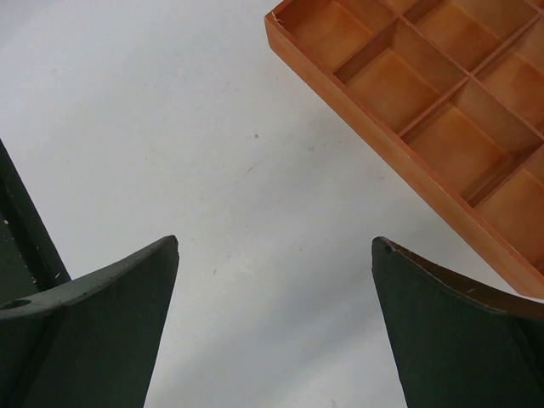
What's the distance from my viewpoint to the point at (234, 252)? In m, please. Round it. Somewhere near 0.33 meters.
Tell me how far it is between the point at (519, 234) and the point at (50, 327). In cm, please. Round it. That's roughly 35 centimeters.
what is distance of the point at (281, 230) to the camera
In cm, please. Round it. Close to 33 centimeters.
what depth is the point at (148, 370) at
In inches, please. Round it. It's 5 inches away.
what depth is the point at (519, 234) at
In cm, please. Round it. Roughly 30 centimeters.
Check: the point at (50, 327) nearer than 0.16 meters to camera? Yes.
